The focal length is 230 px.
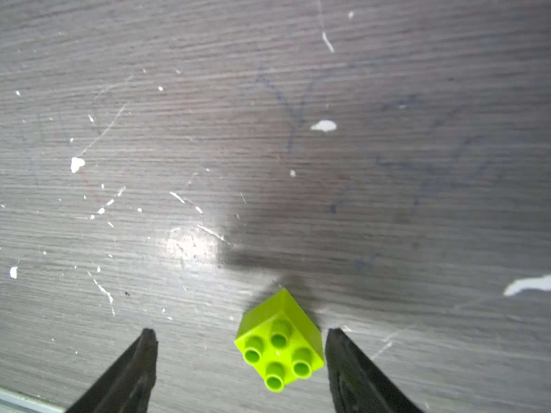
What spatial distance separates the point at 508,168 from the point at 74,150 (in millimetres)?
200

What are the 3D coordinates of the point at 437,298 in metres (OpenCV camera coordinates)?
(0.071, 0.038, 0.112)

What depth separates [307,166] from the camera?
10.5 cm

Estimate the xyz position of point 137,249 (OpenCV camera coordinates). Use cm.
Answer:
(-8.2, 2.4, 12.8)

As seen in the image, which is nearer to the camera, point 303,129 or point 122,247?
point 303,129

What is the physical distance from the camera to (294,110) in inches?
3.96

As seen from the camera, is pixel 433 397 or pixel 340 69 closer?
pixel 340 69

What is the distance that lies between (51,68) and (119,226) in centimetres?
8.5

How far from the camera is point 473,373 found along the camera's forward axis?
0.119 meters

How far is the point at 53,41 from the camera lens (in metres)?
0.105

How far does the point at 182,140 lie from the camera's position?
109 mm

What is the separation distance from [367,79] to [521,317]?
11.2 centimetres

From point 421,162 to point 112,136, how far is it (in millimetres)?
145

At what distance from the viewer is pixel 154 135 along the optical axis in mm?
110

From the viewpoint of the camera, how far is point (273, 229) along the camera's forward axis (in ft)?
0.375

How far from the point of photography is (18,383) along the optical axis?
178 mm

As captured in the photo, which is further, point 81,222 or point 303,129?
point 81,222

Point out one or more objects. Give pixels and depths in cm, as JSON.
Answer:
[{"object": "lime square brick", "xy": [279, 343], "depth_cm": 10.4}]
